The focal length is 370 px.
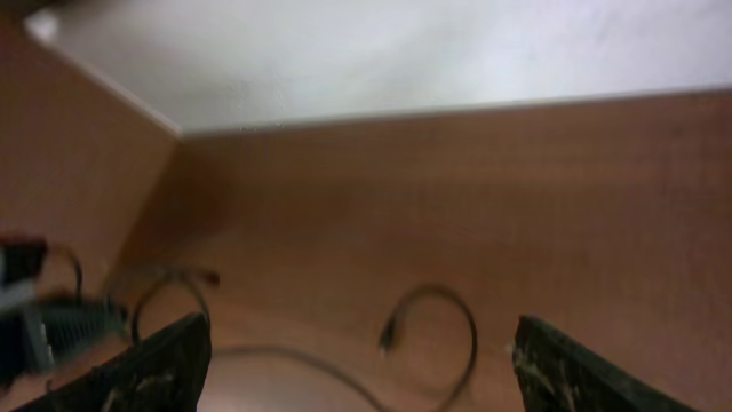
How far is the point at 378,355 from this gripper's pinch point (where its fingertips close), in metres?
0.487

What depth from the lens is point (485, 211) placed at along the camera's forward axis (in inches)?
22.43

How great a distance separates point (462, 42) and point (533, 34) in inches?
3.80

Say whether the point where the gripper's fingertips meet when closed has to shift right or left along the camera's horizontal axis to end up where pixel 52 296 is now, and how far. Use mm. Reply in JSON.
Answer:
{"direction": "left", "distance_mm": 291}

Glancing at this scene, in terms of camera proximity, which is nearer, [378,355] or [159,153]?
[378,355]

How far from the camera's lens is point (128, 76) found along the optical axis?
2.895 feet

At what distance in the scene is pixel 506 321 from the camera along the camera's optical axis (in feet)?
1.603

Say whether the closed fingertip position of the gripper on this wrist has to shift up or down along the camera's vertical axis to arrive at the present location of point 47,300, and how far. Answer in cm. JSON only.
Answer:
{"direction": "down", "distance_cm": 5.4}

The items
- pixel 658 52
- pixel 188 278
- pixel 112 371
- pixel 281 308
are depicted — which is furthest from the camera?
pixel 188 278

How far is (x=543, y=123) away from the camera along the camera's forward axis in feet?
1.946

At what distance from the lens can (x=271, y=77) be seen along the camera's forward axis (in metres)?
0.744

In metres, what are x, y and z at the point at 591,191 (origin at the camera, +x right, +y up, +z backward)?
(0.319, 0.017, -0.514)

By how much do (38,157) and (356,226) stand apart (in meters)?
0.742

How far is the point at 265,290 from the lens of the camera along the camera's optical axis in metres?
0.691

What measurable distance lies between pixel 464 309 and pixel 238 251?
475 mm

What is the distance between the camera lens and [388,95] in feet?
2.303

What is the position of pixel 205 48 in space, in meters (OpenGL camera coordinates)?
(-0.306, 0.302, -0.716)

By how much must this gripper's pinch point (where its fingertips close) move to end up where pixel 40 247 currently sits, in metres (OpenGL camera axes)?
(-0.318, -0.008, -0.268)

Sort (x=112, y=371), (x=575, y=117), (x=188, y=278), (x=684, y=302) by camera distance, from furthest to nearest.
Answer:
(x=188, y=278) > (x=575, y=117) > (x=684, y=302) > (x=112, y=371)

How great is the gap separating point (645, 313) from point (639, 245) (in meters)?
0.083

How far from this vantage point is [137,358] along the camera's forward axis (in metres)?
0.070

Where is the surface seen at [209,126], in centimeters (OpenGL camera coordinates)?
(-42.0, 21.4, -101.8)

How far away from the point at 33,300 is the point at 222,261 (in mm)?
442

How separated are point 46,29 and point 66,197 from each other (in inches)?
14.54

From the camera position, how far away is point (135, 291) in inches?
33.86

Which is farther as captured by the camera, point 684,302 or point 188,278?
point 188,278

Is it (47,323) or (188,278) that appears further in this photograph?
(188,278)
